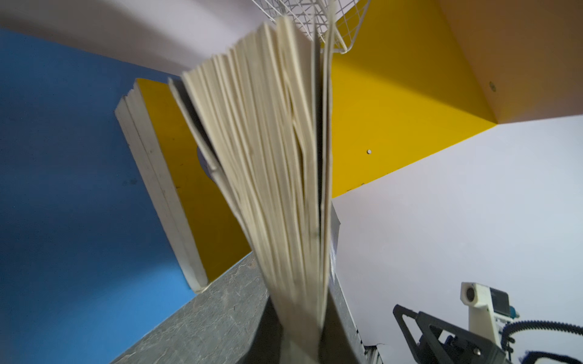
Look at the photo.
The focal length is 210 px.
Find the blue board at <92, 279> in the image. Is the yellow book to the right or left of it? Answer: right
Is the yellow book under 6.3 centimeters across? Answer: Yes
